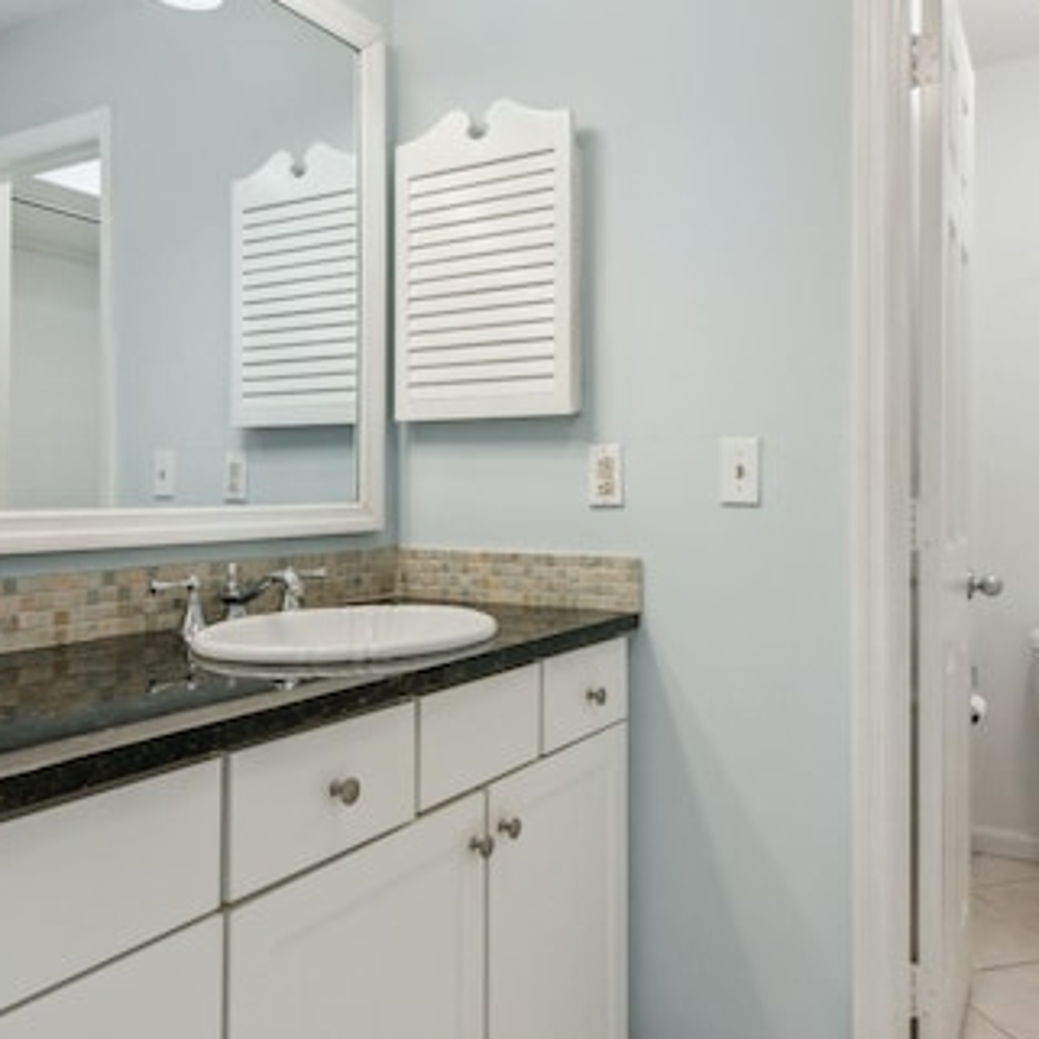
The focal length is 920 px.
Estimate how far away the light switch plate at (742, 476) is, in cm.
158.6
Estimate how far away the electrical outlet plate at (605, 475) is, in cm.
171.2
